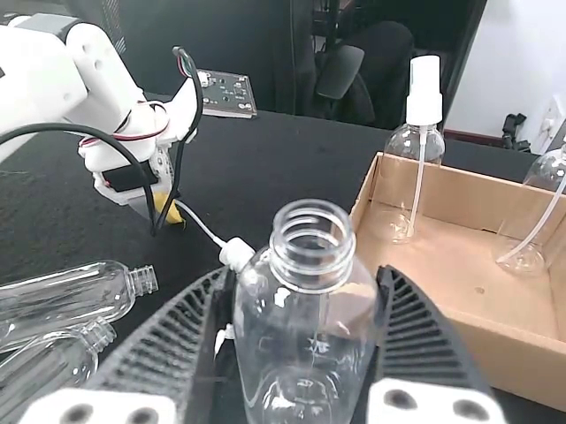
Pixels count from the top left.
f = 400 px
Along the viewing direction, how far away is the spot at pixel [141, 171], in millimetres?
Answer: ~264mm
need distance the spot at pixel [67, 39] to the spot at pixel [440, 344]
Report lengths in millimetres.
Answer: ~231mm
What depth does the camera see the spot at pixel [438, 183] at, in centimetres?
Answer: ~34.7cm
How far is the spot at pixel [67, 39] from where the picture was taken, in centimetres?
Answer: ~21.7cm
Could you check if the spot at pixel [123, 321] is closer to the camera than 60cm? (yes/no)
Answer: yes
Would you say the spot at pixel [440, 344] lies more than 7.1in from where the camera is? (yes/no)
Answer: no
